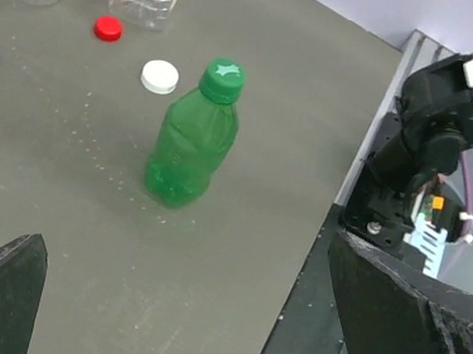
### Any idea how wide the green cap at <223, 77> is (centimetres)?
Somewhere near 2.9 centimeters.

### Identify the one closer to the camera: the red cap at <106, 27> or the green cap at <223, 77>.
The green cap is nearer the lens.

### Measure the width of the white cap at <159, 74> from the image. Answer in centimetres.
My estimate is 4.1 centimeters.

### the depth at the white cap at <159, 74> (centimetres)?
The depth is 54.4 centimeters.

